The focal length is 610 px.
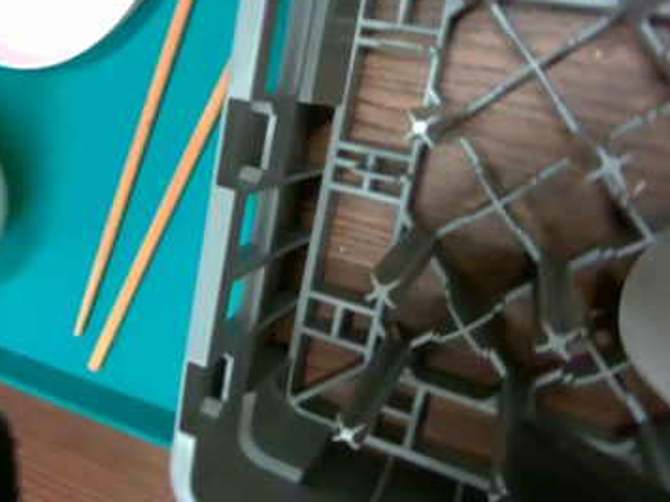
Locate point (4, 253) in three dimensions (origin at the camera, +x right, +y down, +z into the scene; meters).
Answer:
(-0.207, 0.002, 0.361)

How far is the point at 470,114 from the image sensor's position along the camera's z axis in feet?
0.859

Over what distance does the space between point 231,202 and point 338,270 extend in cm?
10.7

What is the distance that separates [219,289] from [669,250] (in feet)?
0.488

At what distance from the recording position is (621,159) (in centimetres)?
24.5

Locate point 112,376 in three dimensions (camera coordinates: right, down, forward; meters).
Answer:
(-0.133, 0.075, 0.354)

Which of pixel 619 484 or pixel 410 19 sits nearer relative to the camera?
pixel 619 484

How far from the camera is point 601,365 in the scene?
9.54 inches

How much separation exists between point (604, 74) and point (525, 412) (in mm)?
135

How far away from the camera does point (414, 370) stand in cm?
28.6

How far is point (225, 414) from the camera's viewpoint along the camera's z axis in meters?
0.245

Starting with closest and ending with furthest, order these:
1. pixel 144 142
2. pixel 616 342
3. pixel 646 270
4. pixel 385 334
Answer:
pixel 646 270, pixel 616 342, pixel 385 334, pixel 144 142

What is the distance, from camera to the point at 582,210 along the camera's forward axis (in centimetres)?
26.3

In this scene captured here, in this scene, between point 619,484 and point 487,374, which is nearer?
point 619,484

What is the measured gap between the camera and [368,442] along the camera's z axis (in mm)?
294

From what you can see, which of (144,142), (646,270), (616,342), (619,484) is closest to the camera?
(619,484)

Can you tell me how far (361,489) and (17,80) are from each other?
0.286 metres

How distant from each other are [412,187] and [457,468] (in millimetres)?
126

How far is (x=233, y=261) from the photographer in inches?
8.25

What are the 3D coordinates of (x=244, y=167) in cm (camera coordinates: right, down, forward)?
(-3.2, -2.9, 20.8)

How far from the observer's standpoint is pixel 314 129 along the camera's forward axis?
0.900 ft

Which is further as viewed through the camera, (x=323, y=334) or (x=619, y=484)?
(x=323, y=334)

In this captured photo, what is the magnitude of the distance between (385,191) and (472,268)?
0.051 m
